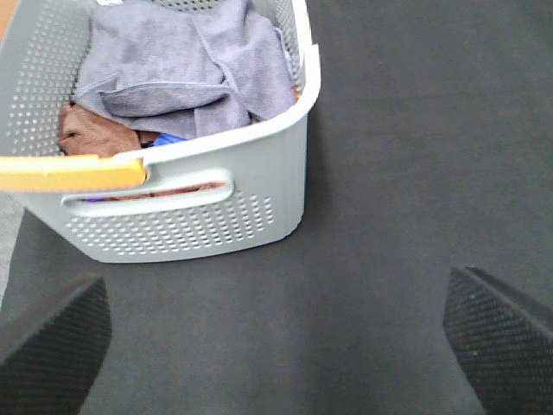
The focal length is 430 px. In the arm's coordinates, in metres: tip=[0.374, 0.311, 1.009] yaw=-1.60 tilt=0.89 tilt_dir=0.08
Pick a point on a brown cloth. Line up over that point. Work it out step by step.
Brown cloth: pixel (91, 135)
Going straight down, the gripper lands at: (309, 391)
Offset right in the image ≈ -0.215 m
Offset up in the image ≈ 0.235 m
Image right, in the arm's axes = (cos(yaw), sin(yaw)) = (cos(-1.60), sin(-1.60)) = (-0.029, -1.000)
Image up, in the arm's axes = (-sin(yaw), cos(yaw)) = (1.000, -0.029)
Move = offset right * image right + offset up * image up = -0.215 * (-0.029, -1.000) + 0.235 * (1.000, -0.029) = (0.241, 0.208) m
Goal = tip + move = (0.374, 0.311) + (0.241, 0.208) = (0.615, 0.519) m
Distance to move = sqrt(0.241^2 + 0.208^2) = 0.318 m
Lined up before the move (within 0.02 m)? 0.318 >= 0.02, so no
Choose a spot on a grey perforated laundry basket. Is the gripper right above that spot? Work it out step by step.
Grey perforated laundry basket: pixel (208, 215)
Going straight down, the gripper lands at: (309, 391)
Offset right in the image ≈ -0.075 m
Offset up in the image ≈ 0.122 m
Image right, in the arm's axes = (cos(yaw), sin(yaw)) = (cos(-1.60), sin(-1.60)) = (-0.029, -1.000)
Image up, in the arm's axes = (-sin(yaw), cos(yaw)) = (1.000, -0.029)
Move = offset right * image right + offset up * image up = -0.075 * (-0.029, -1.000) + 0.122 * (1.000, -0.029) = (0.124, 0.071) m
Goal = tip + move = (0.374, 0.311) + (0.124, 0.071) = (0.498, 0.382) m
Distance to move = sqrt(0.124^2 + 0.071^2) = 0.143 m
Lined up (within 0.02 m)? 0.143 >= 0.02, so no
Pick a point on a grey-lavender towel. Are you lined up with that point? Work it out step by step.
Grey-lavender towel: pixel (187, 68)
Going straight down, the gripper lands at: (309, 391)
Offset right in the image ≈ -0.128 m
Offset up in the image ≈ 0.331 m
Image right, in the arm's axes = (cos(yaw), sin(yaw)) = (cos(-1.60), sin(-1.60)) = (-0.029, -1.000)
Image up, in the arm's axes = (-sin(yaw), cos(yaw)) = (1.000, -0.029)
Move = offset right * image right + offset up * image up = -0.128 * (-0.029, -1.000) + 0.331 * (1.000, -0.029) = (0.335, 0.118) m
Goal = tip + move = (0.374, 0.311) + (0.335, 0.118) = (0.709, 0.429) m
Distance to move = sqrt(0.335^2 + 0.118^2) = 0.355 m
Lined up (within 0.02 m)? 0.355 >= 0.02, so no
